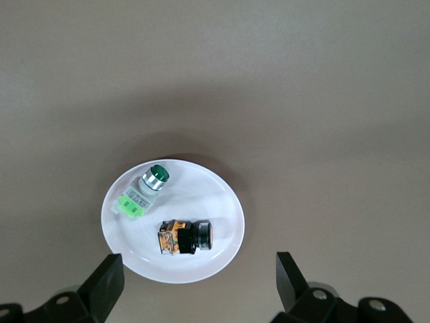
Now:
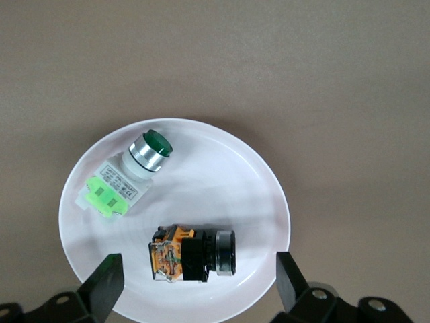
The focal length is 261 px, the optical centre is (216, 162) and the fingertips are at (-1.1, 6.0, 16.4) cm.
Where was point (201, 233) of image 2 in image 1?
[190, 224]
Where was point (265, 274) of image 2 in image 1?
[231, 250]
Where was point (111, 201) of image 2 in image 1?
[133, 209]
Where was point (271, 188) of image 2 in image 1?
[231, 197]
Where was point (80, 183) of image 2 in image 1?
[113, 198]
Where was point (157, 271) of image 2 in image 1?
[163, 249]
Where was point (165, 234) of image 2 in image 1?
[167, 226]
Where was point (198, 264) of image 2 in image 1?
[188, 243]
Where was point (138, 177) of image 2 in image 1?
[149, 194]
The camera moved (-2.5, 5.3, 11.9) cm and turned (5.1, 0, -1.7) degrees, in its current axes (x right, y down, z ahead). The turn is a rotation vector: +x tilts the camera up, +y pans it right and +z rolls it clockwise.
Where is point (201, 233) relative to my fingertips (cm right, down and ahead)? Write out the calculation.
In image 1: (190, 224)
Lens distortion: small, but the point shifts too little to triangulate reliably
Depth by eye ≈ 21.1 cm
Right of the camera = (x - centre x) × depth / focal length = (201 - 216) × 21.1 / 261 = -1.2 cm
Down from the camera = (y - centre y) × depth / focal length = (233 - 162) × 21.1 / 261 = 5.7 cm
From the fingertips = (right, down, depth) - fingertips = (-1.2, 5.7, 21.1) - (-1.1, 6.0, 16.4) = (-0.1, -0.3, 4.7) cm
Would the fingertips close on that exact spot? no
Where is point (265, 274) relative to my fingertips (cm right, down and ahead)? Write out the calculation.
In image 1: (231, 250)
Lens distortion: small
With the camera's turn undone = (231, 250) rotated by (-5.1, 0, 1.7) degrees = (228, 277)
Disparity in x = 228 - 265 = -37 px
Pixels from centre = 228 - 216 = 12 px
Depth = (focal length × move right - pixels from centre × move ahead) / disparity = (261 × (-2.5) - 12 × 11.9) / (-37) = (-652.5 - 142.8) / (-37) = -795.3 / (-37) = 21.5 cm
Right of the camera = (x - centre x) × depth / focal length = (265 - 216) × 21.5 / 261 = 4.0 cm
Down from the camera = (y - centre y) × depth / focal length = (274 - 162) × 21.5 / 261 = 9.2 cm
From the fingertips = (right, down, depth) - fingertips = (4.0, 9.2, 21.5) - (-1.1, 6.0, 16.4) = (5.1, 3.2, 5.1) cm
Would the fingertips close on that exact spot? no
